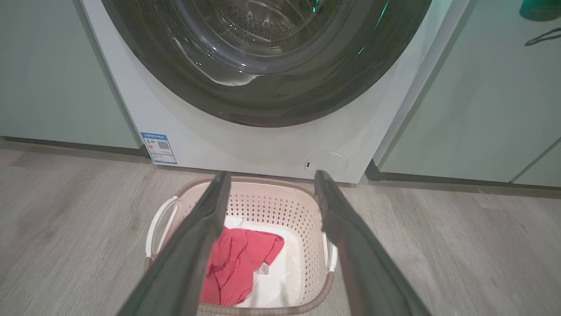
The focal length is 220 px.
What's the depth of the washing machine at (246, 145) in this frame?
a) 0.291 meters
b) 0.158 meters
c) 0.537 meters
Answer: c
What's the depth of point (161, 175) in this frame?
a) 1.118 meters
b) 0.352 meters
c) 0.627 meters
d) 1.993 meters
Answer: c
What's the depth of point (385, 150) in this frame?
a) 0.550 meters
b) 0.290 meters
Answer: a
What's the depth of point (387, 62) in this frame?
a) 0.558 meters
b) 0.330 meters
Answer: b
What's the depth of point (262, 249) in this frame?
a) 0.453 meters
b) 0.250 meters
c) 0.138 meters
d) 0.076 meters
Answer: a
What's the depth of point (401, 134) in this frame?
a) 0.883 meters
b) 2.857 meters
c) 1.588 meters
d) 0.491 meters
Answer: d
